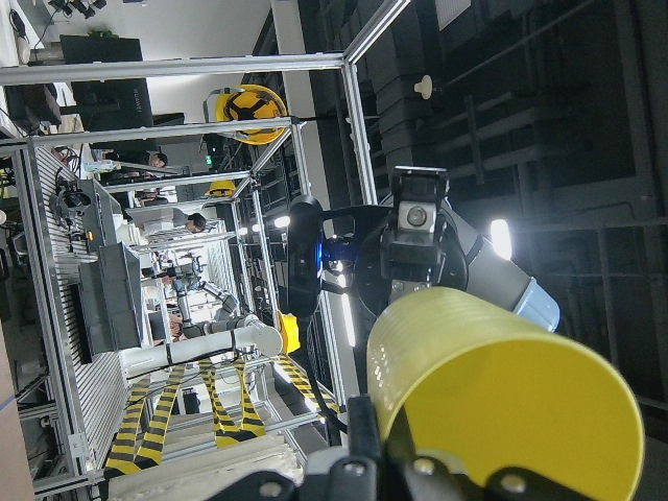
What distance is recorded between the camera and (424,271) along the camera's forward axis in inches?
9.98

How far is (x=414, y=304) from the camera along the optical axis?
0.621 feet

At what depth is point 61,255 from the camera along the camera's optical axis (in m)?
1.763

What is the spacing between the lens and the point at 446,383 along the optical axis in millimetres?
198

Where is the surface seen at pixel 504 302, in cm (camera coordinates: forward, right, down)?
(42.7, 14.8, 4.4)

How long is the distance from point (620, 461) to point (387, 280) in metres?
0.169

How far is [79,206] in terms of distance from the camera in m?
1.862

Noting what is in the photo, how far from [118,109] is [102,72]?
1020mm

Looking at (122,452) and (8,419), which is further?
(122,452)

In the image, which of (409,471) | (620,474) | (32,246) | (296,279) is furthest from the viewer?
(32,246)

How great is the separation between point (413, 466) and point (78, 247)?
84.99 inches

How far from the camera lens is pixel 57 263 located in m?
1.718

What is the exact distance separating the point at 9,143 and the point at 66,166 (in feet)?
1.587

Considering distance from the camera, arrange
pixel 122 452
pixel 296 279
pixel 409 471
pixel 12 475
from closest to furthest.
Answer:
pixel 409 471
pixel 296 279
pixel 12 475
pixel 122 452

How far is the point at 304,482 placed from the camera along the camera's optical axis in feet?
0.378

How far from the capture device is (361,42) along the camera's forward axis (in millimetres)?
1176

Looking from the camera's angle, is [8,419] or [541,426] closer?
[541,426]

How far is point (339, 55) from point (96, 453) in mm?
1605

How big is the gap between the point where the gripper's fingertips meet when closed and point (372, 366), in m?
0.022

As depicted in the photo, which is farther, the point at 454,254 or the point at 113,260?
the point at 113,260

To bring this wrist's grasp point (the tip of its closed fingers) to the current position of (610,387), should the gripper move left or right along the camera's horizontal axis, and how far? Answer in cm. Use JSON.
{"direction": "right", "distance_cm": 6.8}

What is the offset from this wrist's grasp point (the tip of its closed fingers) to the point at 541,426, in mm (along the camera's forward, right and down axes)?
(14, 61, 5)

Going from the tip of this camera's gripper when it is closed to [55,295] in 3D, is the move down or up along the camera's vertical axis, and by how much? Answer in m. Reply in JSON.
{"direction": "down", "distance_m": 0.090}

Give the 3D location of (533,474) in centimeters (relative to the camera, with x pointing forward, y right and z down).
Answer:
(10.6, 4.3, 4.9)

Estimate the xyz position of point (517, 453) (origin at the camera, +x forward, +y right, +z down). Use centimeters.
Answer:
(18.0, 6.7, 7.5)

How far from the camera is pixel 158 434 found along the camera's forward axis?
1993 millimetres

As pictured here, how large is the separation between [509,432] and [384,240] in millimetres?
118
